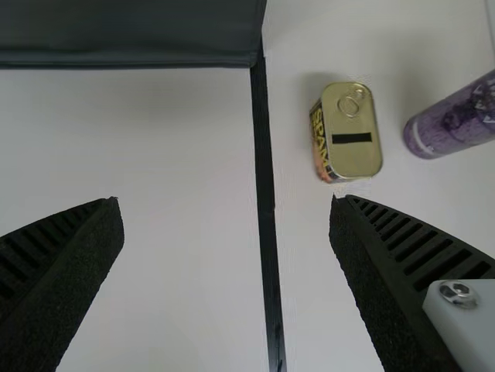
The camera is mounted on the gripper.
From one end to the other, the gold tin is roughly 101 mm.
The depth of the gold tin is 308 mm.
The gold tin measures 65 mm across.
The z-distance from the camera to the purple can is 294 mm.
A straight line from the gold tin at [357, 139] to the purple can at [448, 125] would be 87 mm long.
